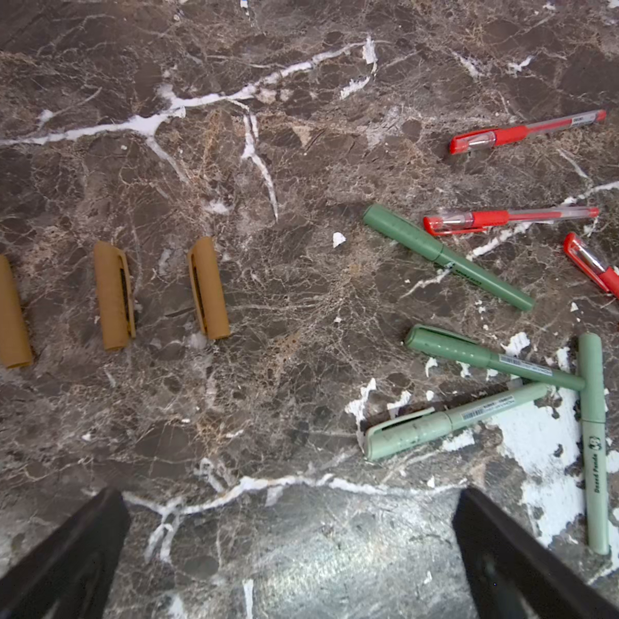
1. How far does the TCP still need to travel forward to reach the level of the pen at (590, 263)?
18.6 centimetres
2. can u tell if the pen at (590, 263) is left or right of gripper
Right
